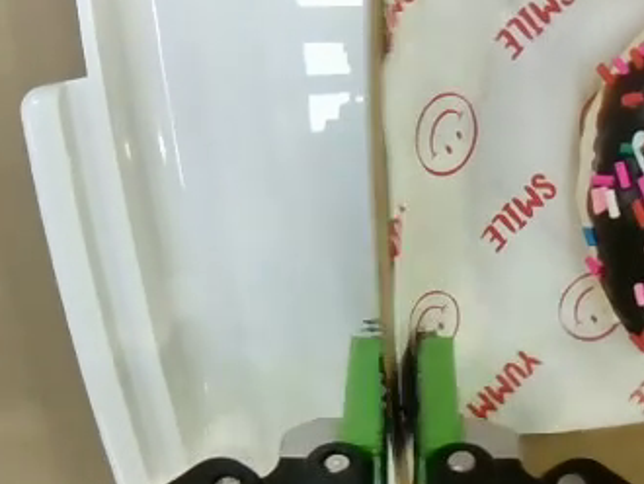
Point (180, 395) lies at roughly 17.7 cm from the camera.
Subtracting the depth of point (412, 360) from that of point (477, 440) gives -4.0 cm.
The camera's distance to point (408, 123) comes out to 14.6 cm.
